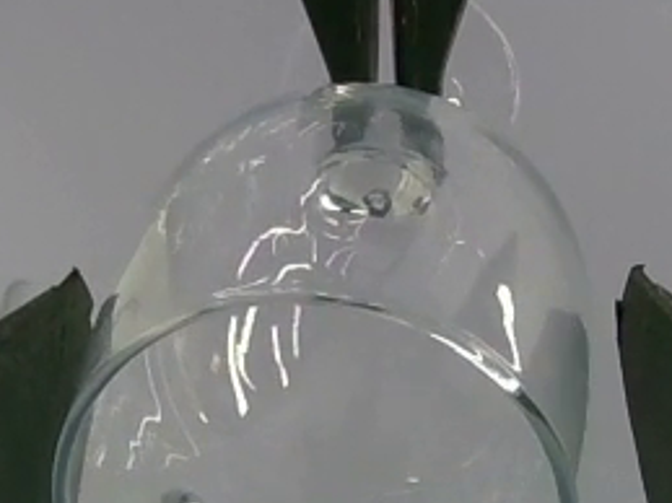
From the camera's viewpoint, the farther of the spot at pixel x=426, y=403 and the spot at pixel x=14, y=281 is the spot at pixel x=14, y=281.
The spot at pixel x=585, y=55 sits 63.1cm from the camera.
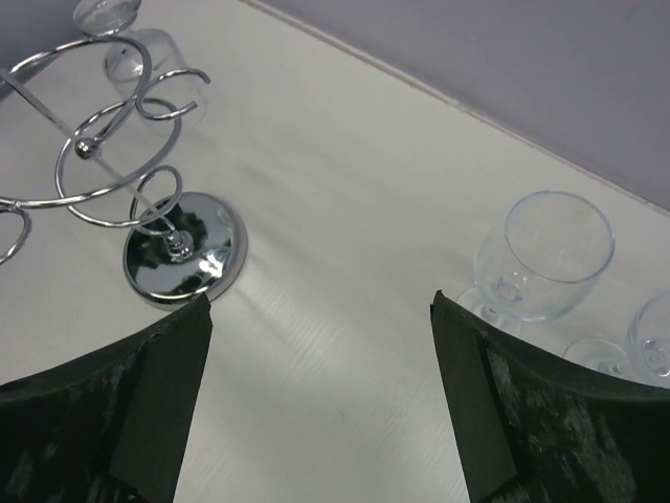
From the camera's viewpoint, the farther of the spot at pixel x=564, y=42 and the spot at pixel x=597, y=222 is the spot at pixel x=564, y=42.
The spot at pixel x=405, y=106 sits 54.1cm from the camera.
